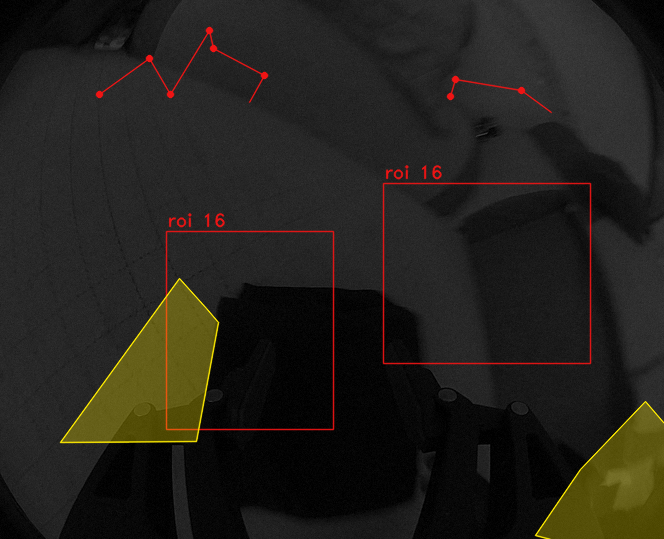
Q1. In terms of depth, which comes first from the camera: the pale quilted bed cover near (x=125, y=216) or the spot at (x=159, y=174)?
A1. The pale quilted bed cover near (x=125, y=216).

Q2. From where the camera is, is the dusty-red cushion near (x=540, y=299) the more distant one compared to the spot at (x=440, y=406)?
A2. Yes.

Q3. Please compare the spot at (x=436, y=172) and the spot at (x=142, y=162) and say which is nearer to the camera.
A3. The spot at (x=142, y=162).

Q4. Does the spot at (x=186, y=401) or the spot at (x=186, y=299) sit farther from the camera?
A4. The spot at (x=186, y=299).

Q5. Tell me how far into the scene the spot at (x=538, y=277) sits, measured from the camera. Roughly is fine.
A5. 496 millimetres.

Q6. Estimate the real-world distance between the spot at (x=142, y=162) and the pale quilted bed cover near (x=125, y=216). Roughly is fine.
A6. 63 millimetres.

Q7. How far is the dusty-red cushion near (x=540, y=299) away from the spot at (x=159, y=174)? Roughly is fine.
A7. 755 millimetres.

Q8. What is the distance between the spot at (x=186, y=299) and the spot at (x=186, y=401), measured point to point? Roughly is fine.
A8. 77 millimetres.

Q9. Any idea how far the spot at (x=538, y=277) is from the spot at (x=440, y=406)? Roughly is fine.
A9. 657 millimetres.

